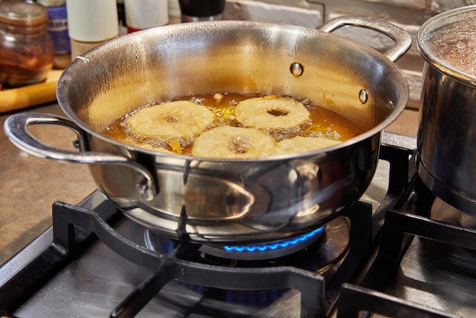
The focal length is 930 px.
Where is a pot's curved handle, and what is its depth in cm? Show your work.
Position in the image: (65, 155)
Endpoints: (5, 120), (154, 184)
Apparent span = sqrt((154 - 5)^2 + (184 - 120)^2) = 162 px
True span ≈ 10.9 cm
Distance = focal length * true span / apparent span = 930 * 10.9 / 162 = 62.6 cm
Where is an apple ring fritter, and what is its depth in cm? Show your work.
Position in the image: (171, 121)
Endpoints: (128, 124), (214, 118)
Apparent span = sqrt((214 - 128)^2 + (124 - 118)^2) = 86 px
True span ≈ 7.5 cm
Distance = focal length * true span / apparent span = 930 * 7.5 / 86 = 81.1 cm
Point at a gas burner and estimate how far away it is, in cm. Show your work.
Position in the image: (272, 252)
Endpoints: (150, 249), (348, 246)
Apparent span = sqrt((348 - 150)^2 + (249 - 246)^2) = 198 px
True span ≈ 15.5 cm
Distance = focal length * true span / apparent span = 930 * 15.5 / 198 = 72.8 cm
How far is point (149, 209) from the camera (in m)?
0.666
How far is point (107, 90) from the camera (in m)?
0.797
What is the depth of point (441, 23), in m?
0.786
